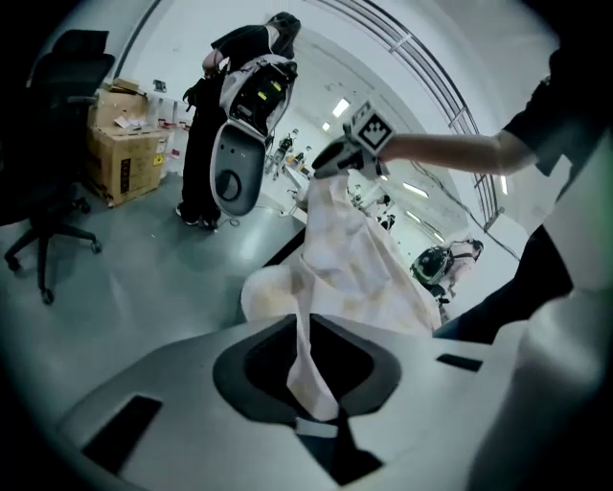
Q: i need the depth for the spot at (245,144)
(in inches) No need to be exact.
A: 26 inches.
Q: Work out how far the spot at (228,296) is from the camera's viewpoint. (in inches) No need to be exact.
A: 31 inches.
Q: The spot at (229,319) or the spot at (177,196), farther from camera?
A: The spot at (177,196).
